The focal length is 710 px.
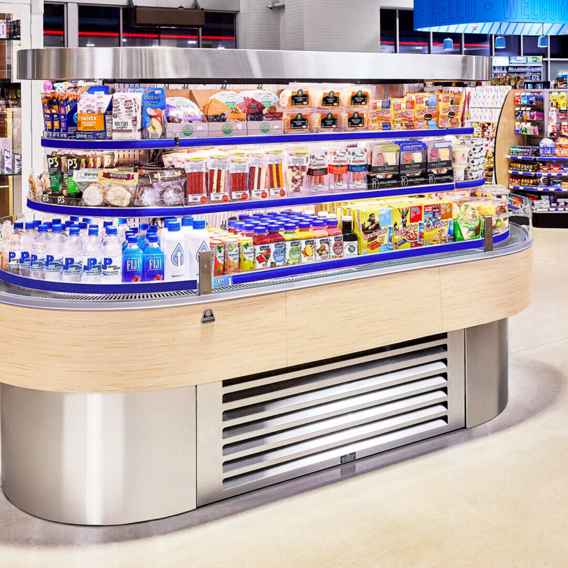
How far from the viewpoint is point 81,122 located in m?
3.03

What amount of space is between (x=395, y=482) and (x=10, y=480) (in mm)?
1750

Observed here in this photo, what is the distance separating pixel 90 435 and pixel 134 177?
42.6 inches

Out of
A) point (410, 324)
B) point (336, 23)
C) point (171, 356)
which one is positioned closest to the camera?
point (171, 356)

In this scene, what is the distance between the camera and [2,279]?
312 centimetres

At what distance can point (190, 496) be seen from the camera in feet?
10.0

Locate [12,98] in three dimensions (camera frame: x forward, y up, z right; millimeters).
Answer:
(5625, 1472, -2150)

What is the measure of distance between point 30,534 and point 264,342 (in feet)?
4.04

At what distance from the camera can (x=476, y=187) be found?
4.16 m

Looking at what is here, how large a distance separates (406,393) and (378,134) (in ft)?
4.32

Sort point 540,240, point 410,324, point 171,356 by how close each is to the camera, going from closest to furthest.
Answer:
point 171,356, point 410,324, point 540,240

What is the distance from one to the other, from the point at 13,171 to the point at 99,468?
3.55 m

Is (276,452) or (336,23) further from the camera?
(336,23)

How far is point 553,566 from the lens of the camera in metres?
2.66

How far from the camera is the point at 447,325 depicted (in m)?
3.66

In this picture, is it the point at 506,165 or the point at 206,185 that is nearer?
the point at 206,185

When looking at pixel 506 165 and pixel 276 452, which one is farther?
pixel 506 165

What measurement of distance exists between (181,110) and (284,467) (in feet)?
5.48

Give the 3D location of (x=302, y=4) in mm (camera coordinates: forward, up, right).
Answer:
(12039, 4727, 316)

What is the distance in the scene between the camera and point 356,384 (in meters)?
3.46

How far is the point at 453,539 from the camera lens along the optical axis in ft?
9.33

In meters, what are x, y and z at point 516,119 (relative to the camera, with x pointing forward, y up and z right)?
(10.98, 2.55, 3.59)

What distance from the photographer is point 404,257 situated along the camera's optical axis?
3.62m
